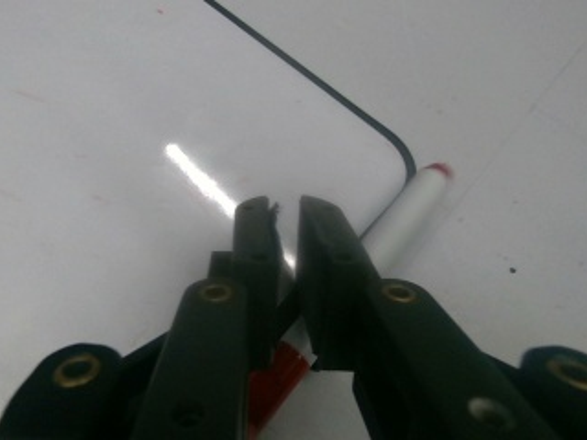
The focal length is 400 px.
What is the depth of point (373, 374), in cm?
6.9
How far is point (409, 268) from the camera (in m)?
0.125
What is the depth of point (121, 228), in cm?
11.5
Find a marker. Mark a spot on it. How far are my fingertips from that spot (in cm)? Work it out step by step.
Where the fingertips would meet: at (284, 243), depth ~ 11.2 cm
Marker: at (389, 235), depth ~ 12.4 cm
Ahead = object depth - fingertip depth = 12.4 - 11.2 = 1.2 cm
Right of the fingertips ~ 3.4 cm
Down from the fingertips ~ -0.2 cm
Straight-line distance = sqrt(ahead**2 + right**2 + down**2) = sqrt(1.2**2 + 3.4**2 + (-0.2)**2) = 3.6 cm
